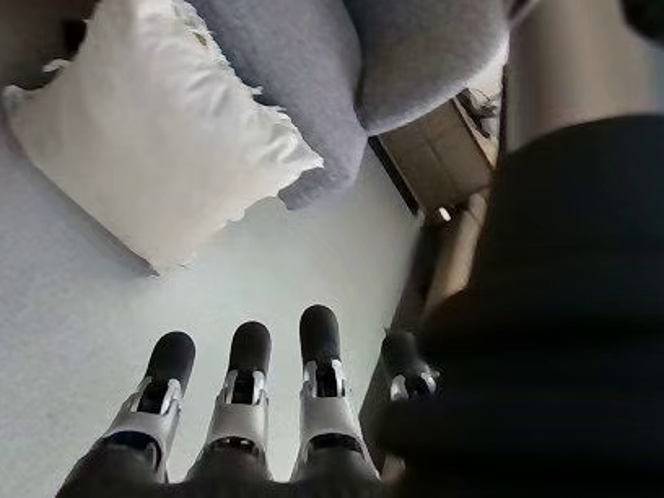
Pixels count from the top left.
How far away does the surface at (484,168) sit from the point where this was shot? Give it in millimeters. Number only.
1908
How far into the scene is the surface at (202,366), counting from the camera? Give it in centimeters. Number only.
86.4
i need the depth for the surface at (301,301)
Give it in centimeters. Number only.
116.3
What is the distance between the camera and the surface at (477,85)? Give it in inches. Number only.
81.9
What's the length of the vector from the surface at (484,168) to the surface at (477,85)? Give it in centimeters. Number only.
41.1
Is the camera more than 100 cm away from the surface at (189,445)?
nope
